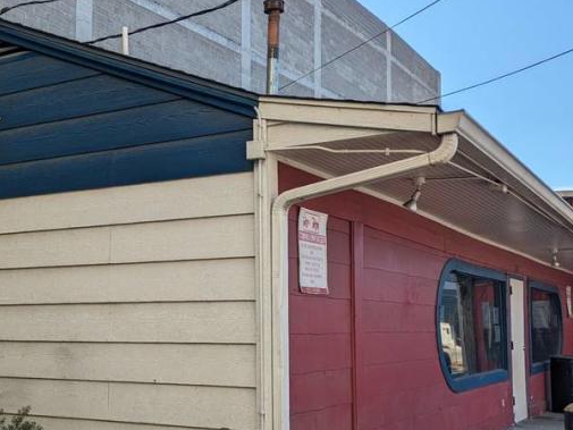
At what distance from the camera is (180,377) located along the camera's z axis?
4.88m

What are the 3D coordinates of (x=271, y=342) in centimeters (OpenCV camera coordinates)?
(-9, 78, 467)

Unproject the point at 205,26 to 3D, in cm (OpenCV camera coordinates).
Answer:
(-212, -489, 2012)

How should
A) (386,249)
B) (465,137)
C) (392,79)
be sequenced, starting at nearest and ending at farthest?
1. (465,137)
2. (386,249)
3. (392,79)

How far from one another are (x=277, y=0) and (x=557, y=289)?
990cm

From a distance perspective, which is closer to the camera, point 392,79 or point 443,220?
point 443,220

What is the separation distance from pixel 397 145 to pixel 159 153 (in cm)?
158

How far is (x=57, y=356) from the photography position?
5.36 metres

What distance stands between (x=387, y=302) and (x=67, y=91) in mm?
3234

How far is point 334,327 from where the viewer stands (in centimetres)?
575

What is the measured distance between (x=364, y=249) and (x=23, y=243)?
2.73m

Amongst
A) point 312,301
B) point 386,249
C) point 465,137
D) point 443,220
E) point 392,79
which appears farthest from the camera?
point 392,79

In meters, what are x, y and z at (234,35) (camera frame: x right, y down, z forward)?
(-1.47, -4.94, 21.46)

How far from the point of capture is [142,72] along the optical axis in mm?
5289

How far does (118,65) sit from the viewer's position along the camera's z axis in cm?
538

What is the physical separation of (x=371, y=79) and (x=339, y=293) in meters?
24.9

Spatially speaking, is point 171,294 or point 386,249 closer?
point 171,294

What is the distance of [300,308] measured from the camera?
17.1 ft

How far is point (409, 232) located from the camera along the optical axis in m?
7.34

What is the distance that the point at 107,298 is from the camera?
5.23 meters

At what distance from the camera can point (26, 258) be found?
5585mm

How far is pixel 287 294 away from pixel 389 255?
2.16 metres

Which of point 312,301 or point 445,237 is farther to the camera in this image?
point 445,237
